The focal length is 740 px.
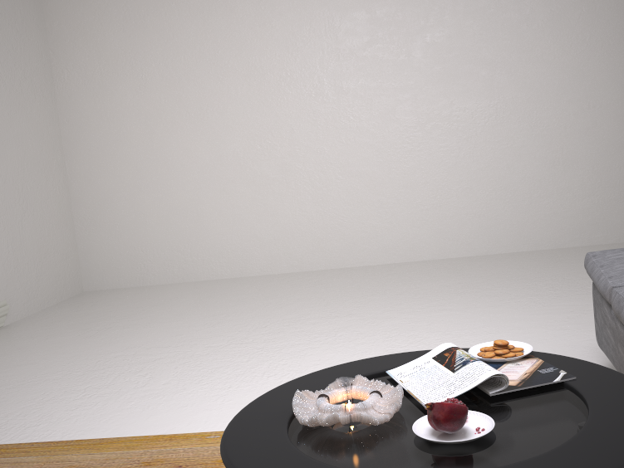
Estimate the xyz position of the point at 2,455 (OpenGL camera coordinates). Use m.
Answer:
(-1.20, -0.86, -2.93)

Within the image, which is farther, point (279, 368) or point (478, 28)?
point (478, 28)

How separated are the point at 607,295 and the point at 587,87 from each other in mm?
3804

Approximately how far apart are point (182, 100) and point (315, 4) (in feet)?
4.74

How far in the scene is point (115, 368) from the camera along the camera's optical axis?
405cm

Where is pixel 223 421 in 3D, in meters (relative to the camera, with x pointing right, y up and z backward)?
(-0.36, -0.76, -3.04)

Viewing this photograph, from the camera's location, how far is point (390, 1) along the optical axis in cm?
614

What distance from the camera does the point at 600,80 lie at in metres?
5.95

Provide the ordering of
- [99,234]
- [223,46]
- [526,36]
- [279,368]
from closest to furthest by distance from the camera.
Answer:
[279,368], [526,36], [223,46], [99,234]

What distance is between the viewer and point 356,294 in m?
5.28

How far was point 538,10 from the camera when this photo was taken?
5.96 m

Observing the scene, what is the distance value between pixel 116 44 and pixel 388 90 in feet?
8.09

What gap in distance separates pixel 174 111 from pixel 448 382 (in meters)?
5.28

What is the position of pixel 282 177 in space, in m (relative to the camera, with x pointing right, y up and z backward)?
(-0.26, 0.50, -6.49)

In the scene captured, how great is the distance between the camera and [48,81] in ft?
21.7

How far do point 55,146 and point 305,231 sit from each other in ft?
7.79

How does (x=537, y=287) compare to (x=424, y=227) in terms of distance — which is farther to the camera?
(x=424, y=227)

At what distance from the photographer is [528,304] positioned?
4354 mm

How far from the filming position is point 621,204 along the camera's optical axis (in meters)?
6.05

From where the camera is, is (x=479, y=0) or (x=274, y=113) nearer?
(x=479, y=0)

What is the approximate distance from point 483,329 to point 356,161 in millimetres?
2739

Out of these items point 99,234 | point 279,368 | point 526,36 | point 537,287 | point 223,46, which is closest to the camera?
point 279,368

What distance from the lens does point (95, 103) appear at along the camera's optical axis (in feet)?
21.9
